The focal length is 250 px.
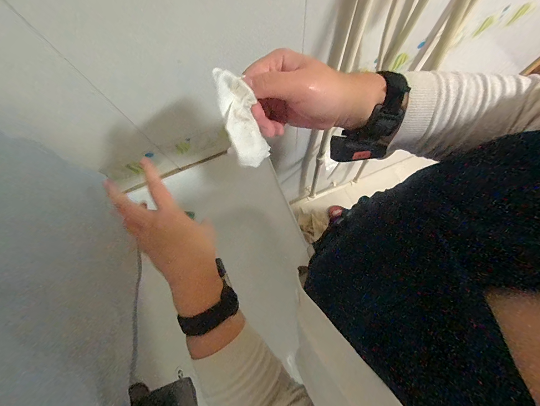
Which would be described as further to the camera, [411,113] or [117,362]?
[117,362]

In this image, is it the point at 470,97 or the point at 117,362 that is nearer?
the point at 470,97

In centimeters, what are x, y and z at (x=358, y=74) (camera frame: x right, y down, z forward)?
(9.1, -13.2, 25.9)

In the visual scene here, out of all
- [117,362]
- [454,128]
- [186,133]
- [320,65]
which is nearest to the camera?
[320,65]

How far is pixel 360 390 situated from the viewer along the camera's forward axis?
0.178 meters

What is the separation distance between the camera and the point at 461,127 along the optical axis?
0.266m

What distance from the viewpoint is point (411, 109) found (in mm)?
270

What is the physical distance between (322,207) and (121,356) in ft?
3.913

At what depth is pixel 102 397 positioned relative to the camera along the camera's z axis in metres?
0.322

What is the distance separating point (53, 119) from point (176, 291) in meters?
0.305

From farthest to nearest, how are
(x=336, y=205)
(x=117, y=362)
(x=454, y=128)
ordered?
(x=336, y=205) > (x=117, y=362) > (x=454, y=128)

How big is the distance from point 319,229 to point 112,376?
3.718ft

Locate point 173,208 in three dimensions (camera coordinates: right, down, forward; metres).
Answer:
(-0.122, 0.007, 0.320)

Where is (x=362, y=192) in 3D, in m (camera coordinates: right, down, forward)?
(0.526, -0.060, 1.429)

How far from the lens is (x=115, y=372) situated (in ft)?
1.159

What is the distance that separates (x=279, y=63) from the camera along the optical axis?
23.7 cm

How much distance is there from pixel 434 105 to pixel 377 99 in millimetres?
63

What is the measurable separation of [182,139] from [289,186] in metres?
0.802

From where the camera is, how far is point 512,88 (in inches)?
10.25

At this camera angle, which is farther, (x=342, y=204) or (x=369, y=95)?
(x=342, y=204)

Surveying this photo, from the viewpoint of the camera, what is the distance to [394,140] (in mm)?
295

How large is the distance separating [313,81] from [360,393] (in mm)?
256

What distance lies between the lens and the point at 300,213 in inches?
55.45
